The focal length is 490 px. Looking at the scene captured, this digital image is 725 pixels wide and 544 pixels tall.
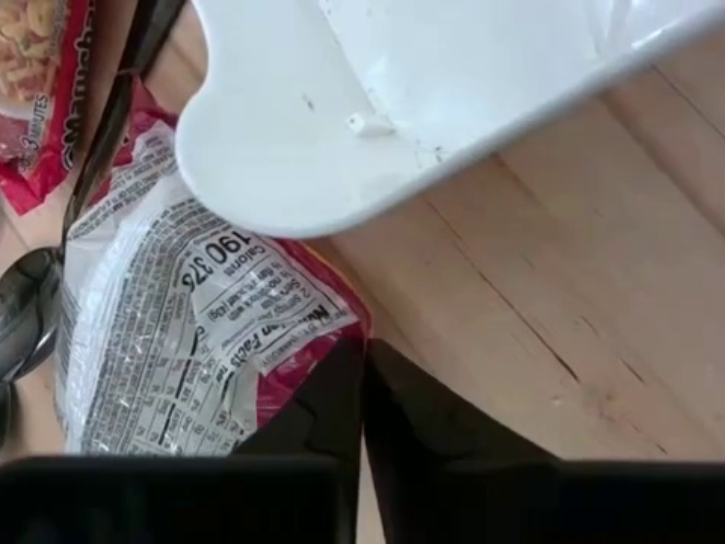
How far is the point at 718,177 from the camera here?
0.115m

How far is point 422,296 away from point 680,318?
6.3 centimetres

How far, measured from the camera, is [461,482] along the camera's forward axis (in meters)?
0.052

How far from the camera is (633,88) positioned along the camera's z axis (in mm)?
118

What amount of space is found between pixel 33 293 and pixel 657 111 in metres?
0.219

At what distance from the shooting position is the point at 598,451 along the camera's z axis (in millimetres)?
137

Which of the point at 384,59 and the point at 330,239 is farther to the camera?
the point at 330,239

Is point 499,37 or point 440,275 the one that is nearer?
point 499,37

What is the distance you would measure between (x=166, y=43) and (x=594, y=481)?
0.574ft

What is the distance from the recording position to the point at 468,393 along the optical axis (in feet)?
0.486

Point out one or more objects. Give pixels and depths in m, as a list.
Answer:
- glossy white lid (440,83): 0.127 m

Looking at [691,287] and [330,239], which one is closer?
[691,287]

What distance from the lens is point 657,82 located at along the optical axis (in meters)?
0.116

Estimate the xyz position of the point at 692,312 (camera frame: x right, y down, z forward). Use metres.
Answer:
(0.078, 0.009, 0.123)

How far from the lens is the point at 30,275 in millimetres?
192

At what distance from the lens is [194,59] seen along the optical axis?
15.9 centimetres

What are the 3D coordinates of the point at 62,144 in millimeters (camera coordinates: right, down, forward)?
(-110, -47, 169)

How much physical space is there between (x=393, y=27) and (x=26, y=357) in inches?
7.54
